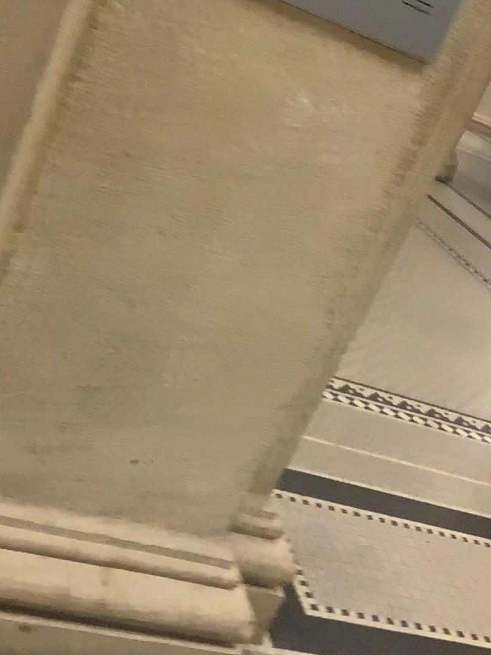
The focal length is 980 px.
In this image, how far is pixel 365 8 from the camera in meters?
1.37

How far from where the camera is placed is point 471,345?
4.58m

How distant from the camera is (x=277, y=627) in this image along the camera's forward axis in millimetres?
2093

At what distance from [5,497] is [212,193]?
2.01ft

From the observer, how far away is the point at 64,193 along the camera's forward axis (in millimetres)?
1406

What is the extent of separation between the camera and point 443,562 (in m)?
2.67

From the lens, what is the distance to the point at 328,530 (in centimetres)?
257

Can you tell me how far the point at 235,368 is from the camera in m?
1.61

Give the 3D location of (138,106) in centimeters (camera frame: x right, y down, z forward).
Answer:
(-15, -31, 137)

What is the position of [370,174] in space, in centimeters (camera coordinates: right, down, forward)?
(19, -23, 151)

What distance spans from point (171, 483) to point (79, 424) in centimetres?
20

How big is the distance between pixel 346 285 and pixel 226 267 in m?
0.23

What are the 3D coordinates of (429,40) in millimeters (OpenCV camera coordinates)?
(267, -415, 1413)

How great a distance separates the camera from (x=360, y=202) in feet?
5.02

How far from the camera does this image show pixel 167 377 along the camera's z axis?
1.59 meters
